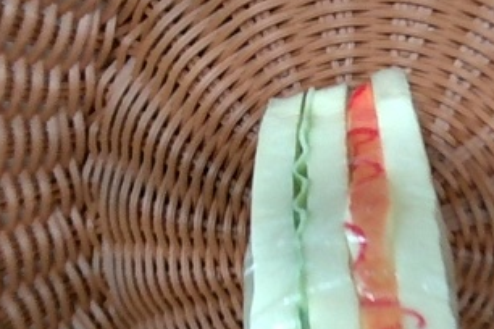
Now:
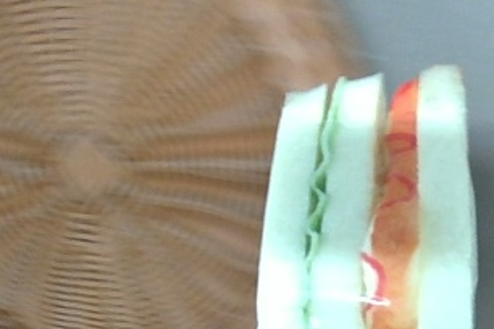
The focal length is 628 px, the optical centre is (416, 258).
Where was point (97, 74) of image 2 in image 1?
[428, 110]
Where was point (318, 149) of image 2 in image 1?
moved
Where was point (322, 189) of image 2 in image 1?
moved
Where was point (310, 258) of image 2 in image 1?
moved
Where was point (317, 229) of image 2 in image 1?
moved
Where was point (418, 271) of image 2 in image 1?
moved
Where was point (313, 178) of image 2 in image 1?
moved
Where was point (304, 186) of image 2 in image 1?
moved
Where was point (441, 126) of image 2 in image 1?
moved
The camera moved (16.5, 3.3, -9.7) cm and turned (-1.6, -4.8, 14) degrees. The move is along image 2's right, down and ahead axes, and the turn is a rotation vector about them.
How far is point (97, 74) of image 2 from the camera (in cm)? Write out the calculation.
In image 1: (428, 110)
Lens distortion: small
Without the rotation = (428, 110) rotated by (1.6, 4.8, -14) degrees = (442, 86)
Shift in x = 442 - 97 = 345 px
Pixels from centre = 442 - 416 = 26 px
Depth = (focal length × move right - pixels from centre × move ahead) / shift = (628 × 16.5 - 26 × (-9.7)) / 345 = (10362 - (-252.2)) / 345 = 10614.2 / 345 = 30.8 cm
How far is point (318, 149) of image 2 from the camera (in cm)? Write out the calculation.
In image 1: it moved, so can't triangulate
Depth by eye ≈ 14.9 cm
